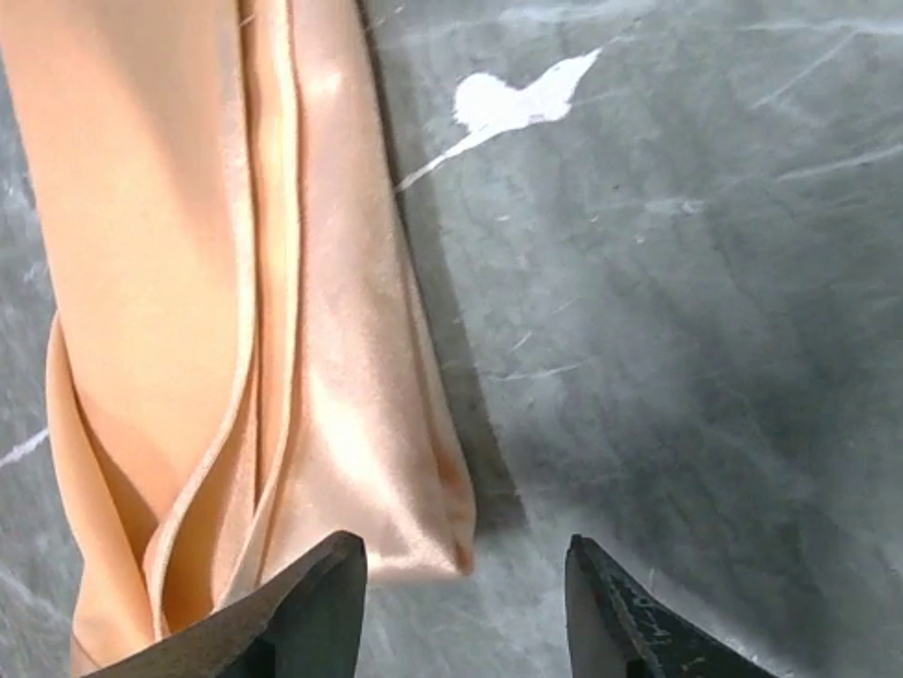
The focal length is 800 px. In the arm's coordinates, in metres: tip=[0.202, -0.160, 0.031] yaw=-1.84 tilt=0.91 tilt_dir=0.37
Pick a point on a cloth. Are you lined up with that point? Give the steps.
Cloth: pixel (252, 423)
Spot straight below the gripper: (540, 513)
Offset right in the picture ≈ -0.079 m
Offset up in the picture ≈ 0.012 m
Picture right, in the arm's axes = (cos(yaw), sin(yaw)) = (cos(-1.84), sin(-1.84)) = (-0.266, -0.964)
Picture up, in the arm's axes = (-sin(yaw), cos(yaw)) = (0.964, -0.266)
Move = offset right × picture right + offset up × picture up = -0.079 × (-0.266, -0.964) + 0.012 × (0.964, -0.266) = (0.033, 0.073) m
Goal = tip + move = (0.202, -0.160) + (0.033, 0.073) = (0.235, -0.087) m
Length of the move = √(0.033² + 0.073²) = 0.080 m
Lined up (within 0.02 m)? 0.080 ≥ 0.02, so no
